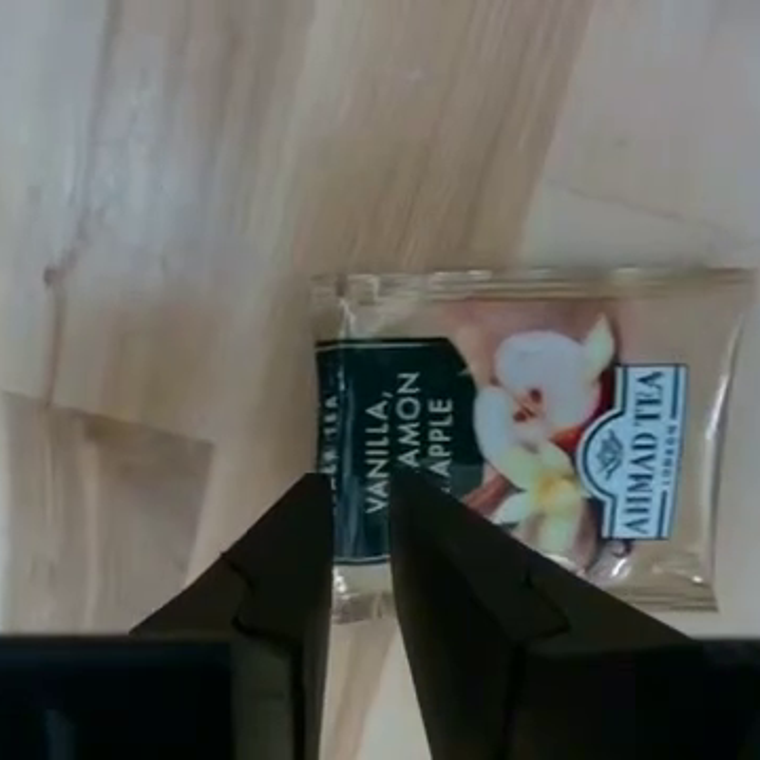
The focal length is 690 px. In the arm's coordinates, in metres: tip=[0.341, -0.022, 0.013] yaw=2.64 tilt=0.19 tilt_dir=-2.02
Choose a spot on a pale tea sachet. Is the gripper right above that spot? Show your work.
Pale tea sachet: pixel (530, 431)
Where the gripper would land: (358, 477)
Gap right in the image ~ 0.031 m
Gap up in the image ~ 0.009 m
Image right, in the arm's axes = (cos(yaw), sin(yaw)) = (cos(2.64), sin(2.64)) = (-0.877, 0.481)
Image up, in the arm's axes = (-sin(yaw), cos(yaw)) = (-0.481, -0.877)
Move = gap right * image right + gap up * image up = 0.031 * (-0.877, 0.481) + 0.009 * (-0.481, -0.877) = (-0.032, 0.007) m
Goal = tip + move = (0.341, -0.022) + (-0.032, 0.007) = (0.309, -0.015) m
Length of the move = sqrt((-0.032)**2 + 0.007**2) = 0.033 m
Lined up (within 0.02 m)? 0.033 >= 0.02, so no
